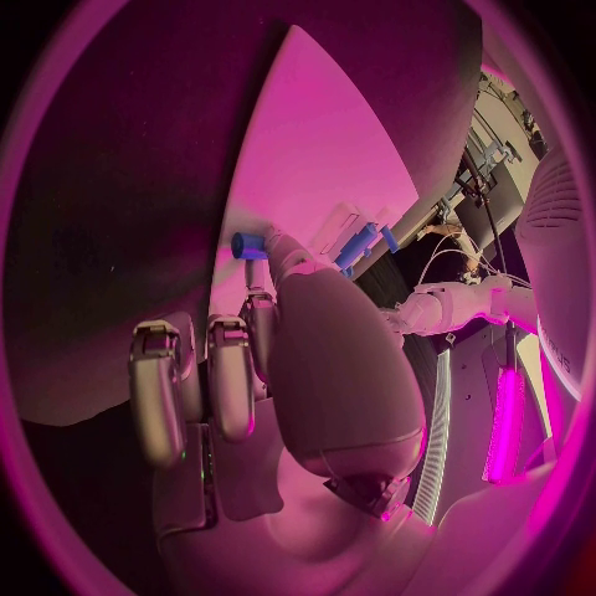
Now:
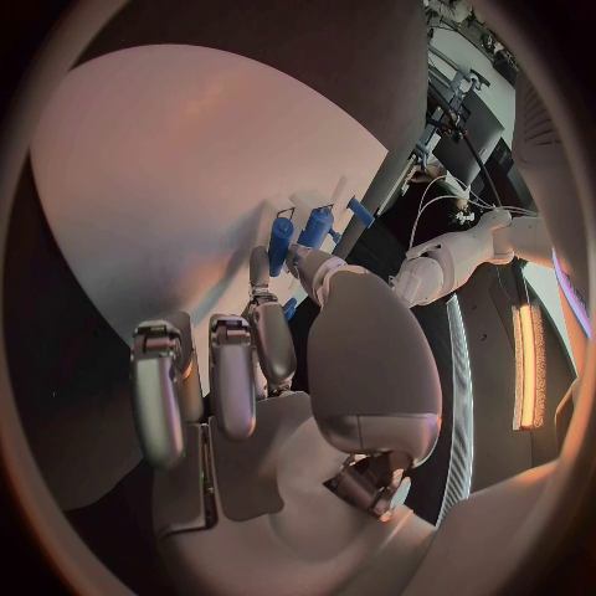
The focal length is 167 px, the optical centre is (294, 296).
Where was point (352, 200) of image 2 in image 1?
[384, 227]
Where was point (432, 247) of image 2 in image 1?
[437, 289]
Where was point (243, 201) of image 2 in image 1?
[334, 195]
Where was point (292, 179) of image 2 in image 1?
[360, 194]
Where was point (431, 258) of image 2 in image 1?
[435, 297]
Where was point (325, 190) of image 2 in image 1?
[372, 211]
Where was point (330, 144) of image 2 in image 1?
[387, 180]
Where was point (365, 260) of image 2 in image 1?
[370, 288]
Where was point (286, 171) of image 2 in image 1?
[360, 188]
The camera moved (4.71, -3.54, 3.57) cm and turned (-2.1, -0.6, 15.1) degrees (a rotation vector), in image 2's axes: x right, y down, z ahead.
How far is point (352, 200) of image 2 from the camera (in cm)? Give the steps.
In image 1: (384, 227)
Lens distortion: too large to triangulate
Estimated depth ≈ 22.4 cm
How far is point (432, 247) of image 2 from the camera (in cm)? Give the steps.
In image 1: (437, 289)
Lens distortion: too large to triangulate
Estimated depth ≈ 30.4 cm
